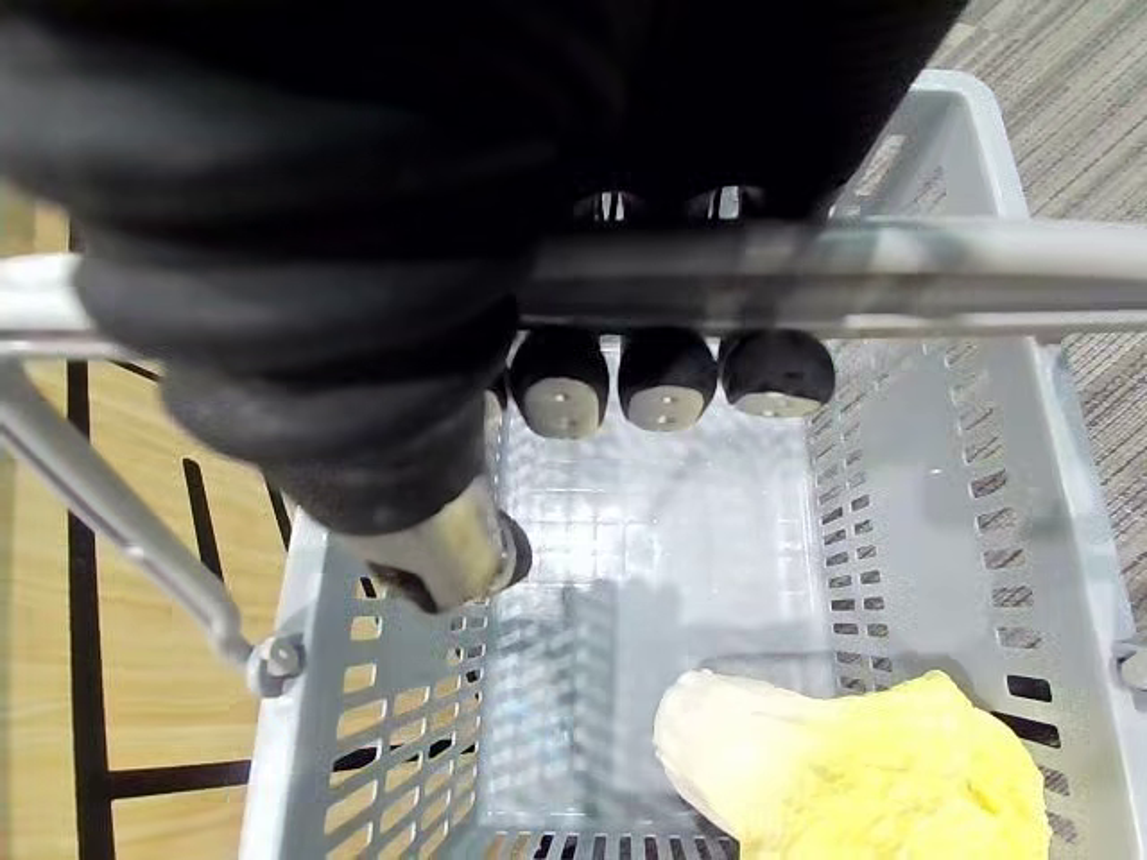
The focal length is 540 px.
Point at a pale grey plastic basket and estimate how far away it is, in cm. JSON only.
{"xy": [870, 545], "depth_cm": 29.9}
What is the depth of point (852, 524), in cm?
32.0
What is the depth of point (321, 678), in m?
0.181
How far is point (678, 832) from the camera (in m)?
0.305
